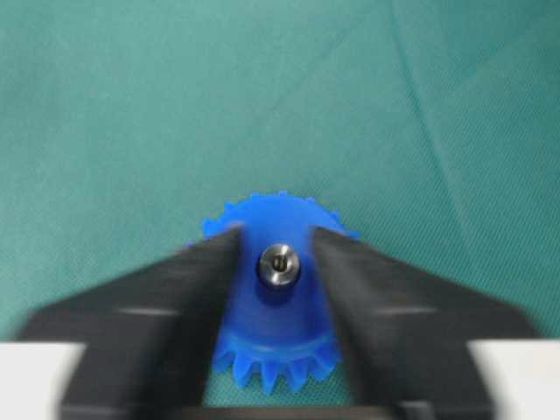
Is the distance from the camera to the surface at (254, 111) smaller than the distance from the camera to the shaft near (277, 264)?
Nope.
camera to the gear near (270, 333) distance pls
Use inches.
~6.4 inches.
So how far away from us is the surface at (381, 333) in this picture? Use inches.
~3.6 inches.
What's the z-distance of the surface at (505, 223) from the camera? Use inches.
~9.0 inches.
